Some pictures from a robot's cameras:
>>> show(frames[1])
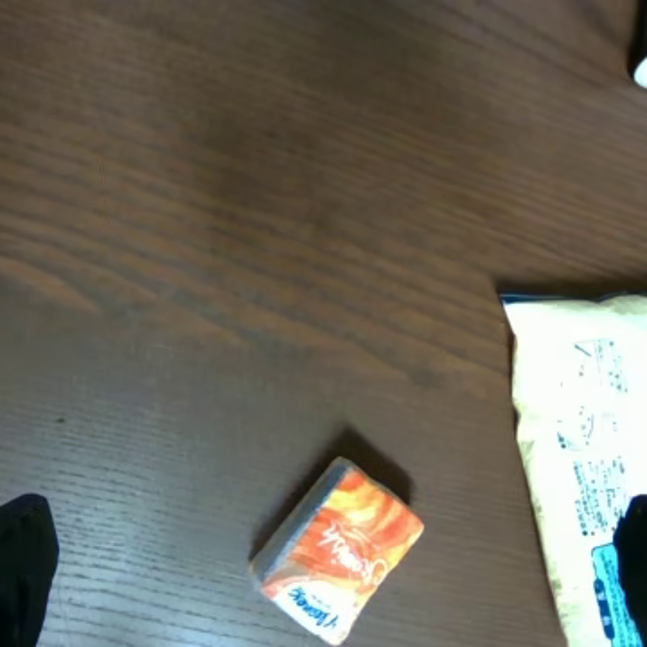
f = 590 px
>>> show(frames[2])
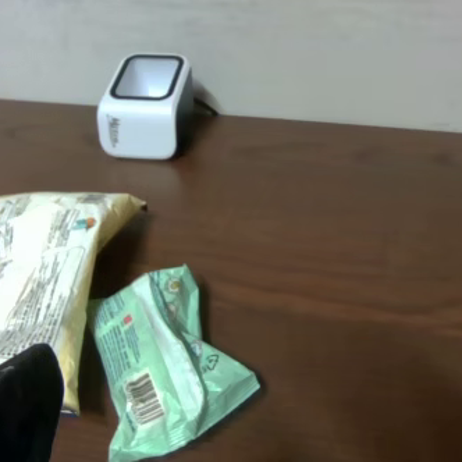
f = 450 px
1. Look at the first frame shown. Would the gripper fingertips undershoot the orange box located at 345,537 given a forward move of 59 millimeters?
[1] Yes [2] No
1
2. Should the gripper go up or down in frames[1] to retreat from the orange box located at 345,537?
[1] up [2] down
1
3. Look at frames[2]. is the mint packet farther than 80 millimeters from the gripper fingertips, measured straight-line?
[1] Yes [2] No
1
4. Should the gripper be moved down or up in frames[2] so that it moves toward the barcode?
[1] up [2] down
2
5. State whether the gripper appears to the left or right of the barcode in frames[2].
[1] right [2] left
1
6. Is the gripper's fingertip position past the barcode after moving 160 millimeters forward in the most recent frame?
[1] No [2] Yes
2
